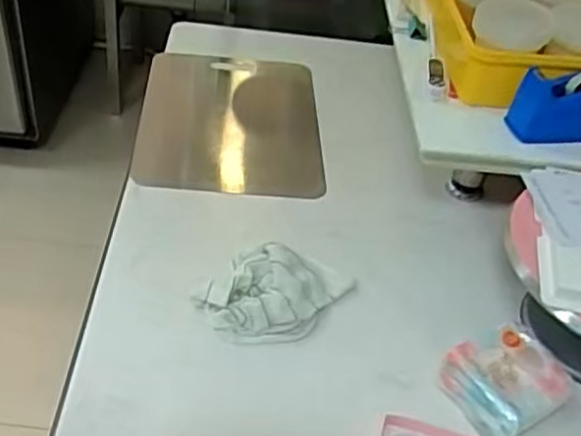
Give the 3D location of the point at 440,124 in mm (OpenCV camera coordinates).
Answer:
(208, -131, 986)

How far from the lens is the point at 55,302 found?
5.983 ft

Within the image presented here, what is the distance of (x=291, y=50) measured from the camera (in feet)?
4.496

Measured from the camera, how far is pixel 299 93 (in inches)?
46.59

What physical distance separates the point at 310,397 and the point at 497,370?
0.687 ft

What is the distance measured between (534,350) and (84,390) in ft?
1.674

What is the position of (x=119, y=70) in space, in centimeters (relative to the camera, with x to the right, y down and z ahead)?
(-70.5, -60.6, 279.6)

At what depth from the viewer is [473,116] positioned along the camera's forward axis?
0.991m

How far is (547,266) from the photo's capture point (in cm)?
77.5

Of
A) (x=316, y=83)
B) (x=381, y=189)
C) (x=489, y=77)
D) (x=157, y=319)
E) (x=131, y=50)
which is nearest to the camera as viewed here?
(x=157, y=319)

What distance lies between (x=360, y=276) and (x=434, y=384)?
0.625ft

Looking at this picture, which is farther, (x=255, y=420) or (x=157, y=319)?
(x=157, y=319)

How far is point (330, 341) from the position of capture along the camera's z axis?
84.0cm

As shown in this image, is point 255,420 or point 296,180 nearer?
point 255,420

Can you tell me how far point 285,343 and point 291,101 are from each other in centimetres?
49.3

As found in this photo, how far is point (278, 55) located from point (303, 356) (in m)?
0.750

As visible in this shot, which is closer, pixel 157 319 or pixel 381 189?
pixel 157 319

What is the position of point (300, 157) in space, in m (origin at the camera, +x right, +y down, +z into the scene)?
(0.015, -0.100, 1.147)

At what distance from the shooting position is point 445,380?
0.790m

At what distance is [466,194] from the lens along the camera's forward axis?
110.9 cm

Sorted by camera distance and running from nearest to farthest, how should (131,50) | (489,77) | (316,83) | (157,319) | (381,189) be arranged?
(157,319)
(489,77)
(381,189)
(316,83)
(131,50)

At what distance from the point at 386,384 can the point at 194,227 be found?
1.067 feet

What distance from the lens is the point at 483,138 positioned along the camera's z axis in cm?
95.2
